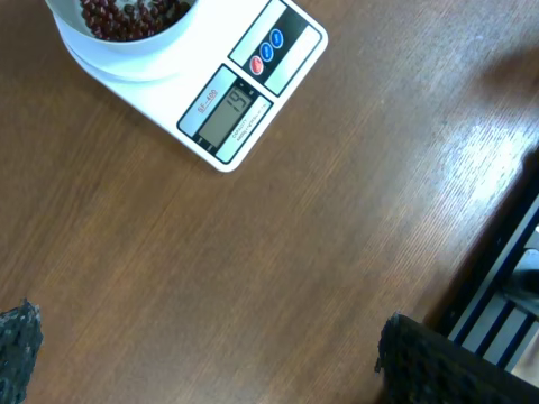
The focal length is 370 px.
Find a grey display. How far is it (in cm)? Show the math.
Position in the image: (236, 102)
Endpoints: (208, 140), (244, 92)
Span in pixels = √((244 - 208)² + (140 - 92)²) = 60 px
Actual span ≈ 5.2 cm
Depth = focal length · actual span / span in pixels = 370 · 5.2 / 60 = 32.1 cm
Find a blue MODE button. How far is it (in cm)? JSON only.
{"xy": [276, 35], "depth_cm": 31.0}
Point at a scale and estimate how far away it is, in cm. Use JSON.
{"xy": [211, 85], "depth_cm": 30.6}
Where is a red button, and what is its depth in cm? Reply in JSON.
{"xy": [256, 62], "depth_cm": 30.9}
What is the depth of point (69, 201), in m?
0.326
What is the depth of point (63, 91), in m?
0.329
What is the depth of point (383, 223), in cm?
32.5
